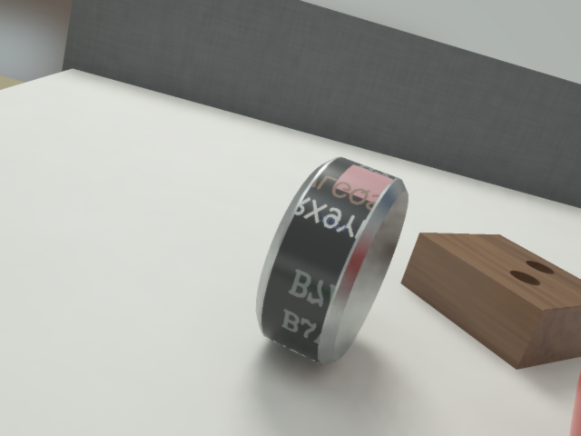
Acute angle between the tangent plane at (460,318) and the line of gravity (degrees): 0
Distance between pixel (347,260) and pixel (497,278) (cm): 13.8
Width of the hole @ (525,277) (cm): 1.7
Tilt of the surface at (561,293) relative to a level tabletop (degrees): 0
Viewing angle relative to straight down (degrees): 72
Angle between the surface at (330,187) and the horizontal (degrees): 32
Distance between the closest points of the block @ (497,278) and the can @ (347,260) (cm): 6.3
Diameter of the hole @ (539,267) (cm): 1.7
